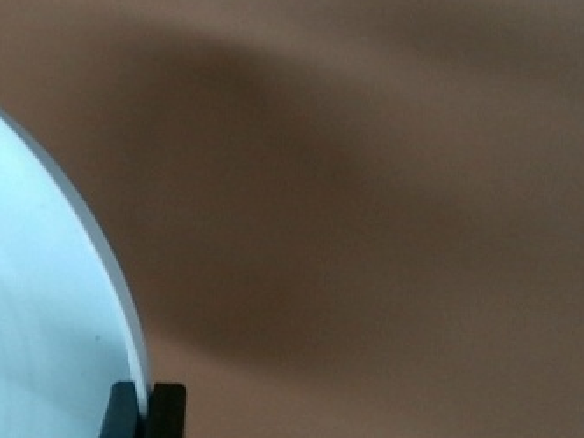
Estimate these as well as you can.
Q: Guess how far the spot at pixel [207, 11] is from the lens. Use millimeters. Leave out the unit.
A: 355
Q: Guess how far the spot at pixel [519, 100] is from the lens. Use millimeters. Leave out the unit.
A: 344
Q: Guess how far the spot at pixel [199, 158] is from the lens. Use millimeters. Leave out the unit.
A: 392
Q: Guess how far the spot at pixel [213, 191] is from the lens. Use millimeters. Leave out the unit.
A: 399
Q: Guess how far the spot at pixel [439, 130] is from the lens. Use millimeters. Leave out the unit.
A: 358
Q: Guess how far the spot at pixel [188, 167] is from the lens. Use millimeters. Leave out the unit.
A: 396
Q: What's the distance from my viewpoint to the spot at pixel [234, 265] in millimeters? Leave out the unit.
A: 418
Q: The spot at pixel [234, 265] and the spot at pixel [519, 100]: distance in millimeters? Leave out the unit.
A: 185
